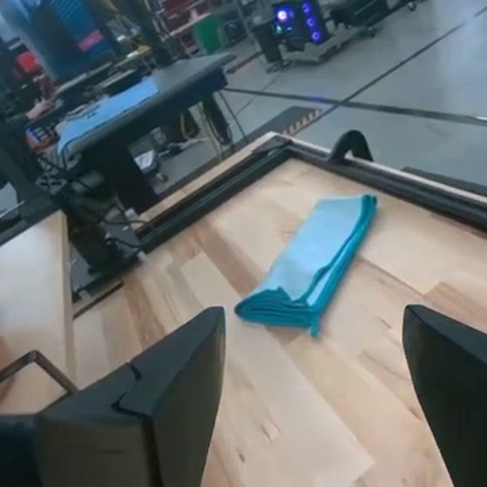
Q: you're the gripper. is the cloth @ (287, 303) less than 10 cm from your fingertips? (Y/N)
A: N
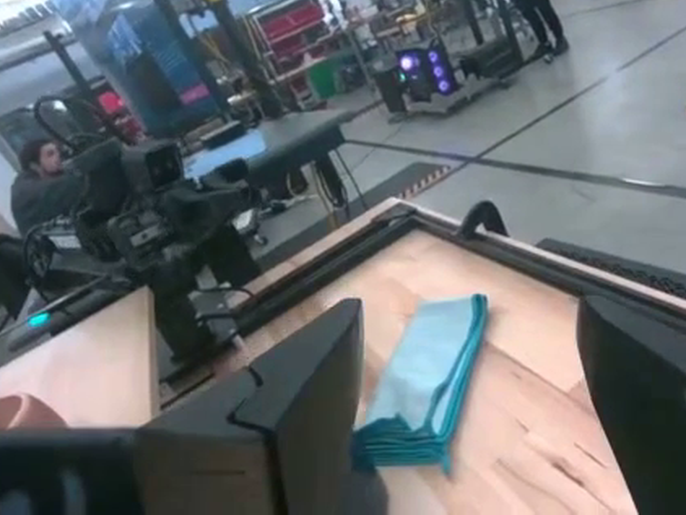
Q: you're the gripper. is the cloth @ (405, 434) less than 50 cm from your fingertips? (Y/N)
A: Y
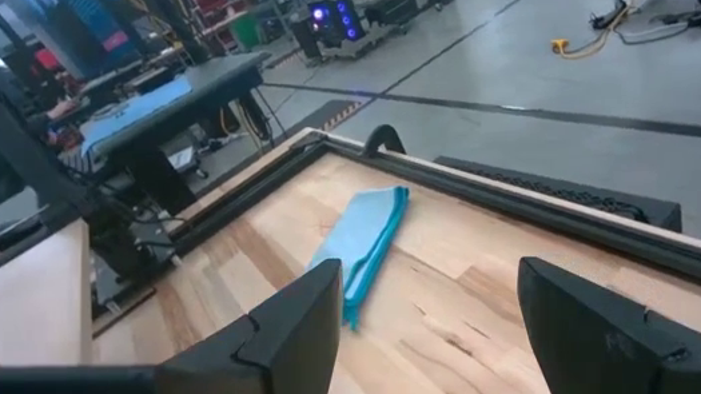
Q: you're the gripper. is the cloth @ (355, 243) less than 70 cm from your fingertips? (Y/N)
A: Y
